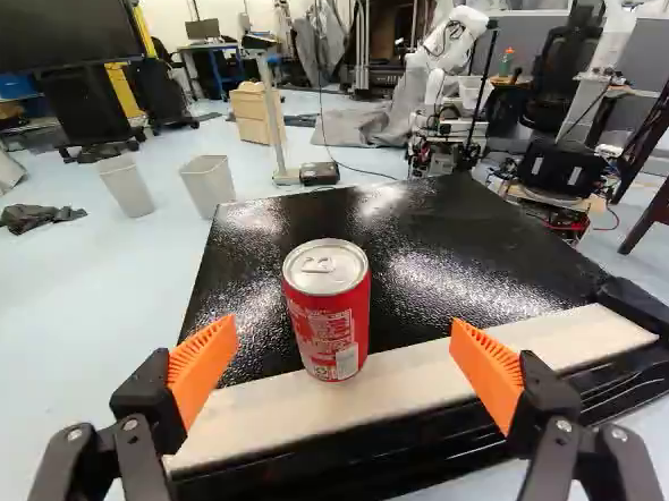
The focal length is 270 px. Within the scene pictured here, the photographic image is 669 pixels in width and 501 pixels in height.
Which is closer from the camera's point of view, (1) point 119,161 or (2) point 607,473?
(2) point 607,473

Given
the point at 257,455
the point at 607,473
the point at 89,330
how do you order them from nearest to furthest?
the point at 607,473
the point at 257,455
the point at 89,330

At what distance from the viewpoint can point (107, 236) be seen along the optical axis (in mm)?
1984

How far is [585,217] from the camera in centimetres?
127.9

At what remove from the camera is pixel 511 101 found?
234.5 centimetres

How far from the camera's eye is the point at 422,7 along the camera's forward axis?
149.55 inches

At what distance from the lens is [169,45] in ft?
18.01

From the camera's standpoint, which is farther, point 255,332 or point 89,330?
point 89,330

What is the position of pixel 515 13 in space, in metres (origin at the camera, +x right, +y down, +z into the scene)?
(1.628, -2.140, 2.406)

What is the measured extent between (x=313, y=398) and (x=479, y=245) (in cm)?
27.6

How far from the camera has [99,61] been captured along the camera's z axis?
2726 mm

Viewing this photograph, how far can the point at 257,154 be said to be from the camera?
3206 millimetres

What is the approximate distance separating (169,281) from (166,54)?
594.3cm

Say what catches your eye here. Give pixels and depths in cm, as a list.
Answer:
- can (328, 320): 17.1 cm

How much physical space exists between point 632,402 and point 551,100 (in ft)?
8.20

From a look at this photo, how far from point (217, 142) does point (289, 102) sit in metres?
2.41

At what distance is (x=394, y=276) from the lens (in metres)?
0.31

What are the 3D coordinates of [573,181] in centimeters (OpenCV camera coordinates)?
(110.7, -31.9, 121.0)
